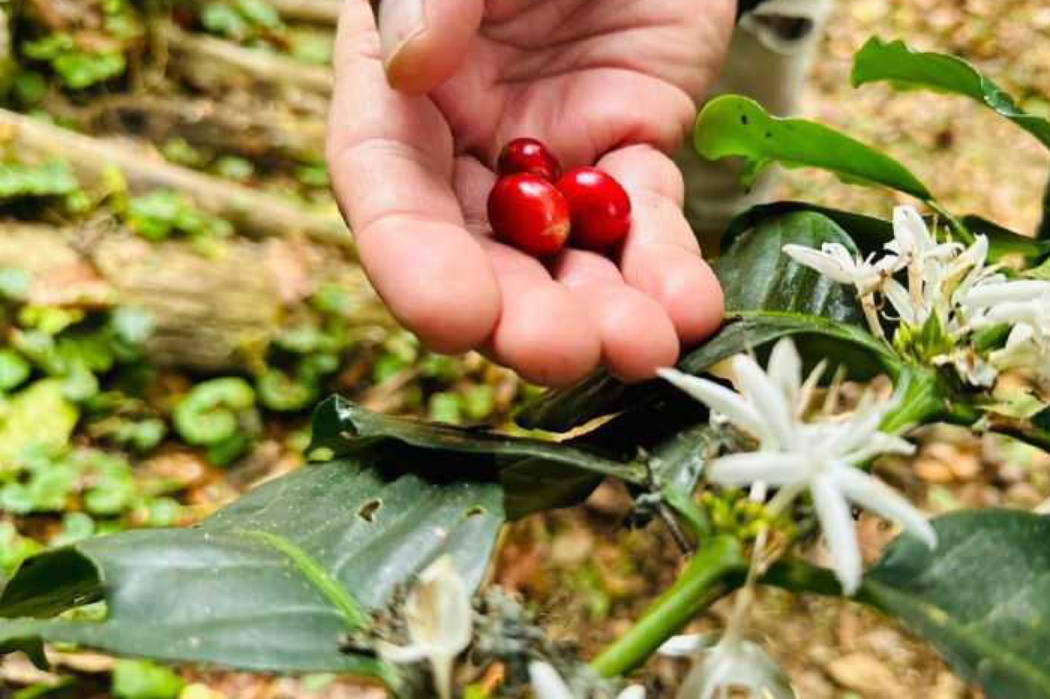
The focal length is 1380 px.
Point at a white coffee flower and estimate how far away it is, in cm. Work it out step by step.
Position in the image: (809, 450)
Edges: (662, 372), (932, 543)
Apparent span = √((932 − 662)² + (543 − 372)²) = 320 px
Physical span ≈ 3.8 cm
Depth = focal length × physical span / apparent span = 1380 × 3.8 / 320 = 16.4 cm
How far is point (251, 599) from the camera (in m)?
0.170
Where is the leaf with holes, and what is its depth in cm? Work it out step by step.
Position in the image: (792, 146)
Edges: (696, 119), (927, 191)
Apparent span = √((927 − 696)² + (191 − 119)²) = 242 px
Physical span ≈ 4.2 cm
Depth = focal length × physical span / apparent span = 1380 × 4.2 / 242 = 24.0 cm
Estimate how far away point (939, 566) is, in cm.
17.3
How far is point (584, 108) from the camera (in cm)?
29.5
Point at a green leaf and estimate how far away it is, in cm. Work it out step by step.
Position in the image: (707, 356)
Edges: (518, 416), (881, 341)
Apparent span = √((881 − 518)² + (416 − 341)²) = 371 px
Physical span ≈ 5.7 cm
Depth = focal length × physical span / apparent span = 1380 × 5.7 / 371 = 21.2 cm
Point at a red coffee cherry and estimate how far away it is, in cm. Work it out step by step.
Position in the image: (528, 213)
Edges: (492, 186), (564, 242)
Apparent span = √((564 − 492)² + (242 − 186)²) = 91 px
Physical span ≈ 1.6 cm
Depth = focal length × physical span / apparent span = 1380 × 1.6 / 91 = 24.3 cm
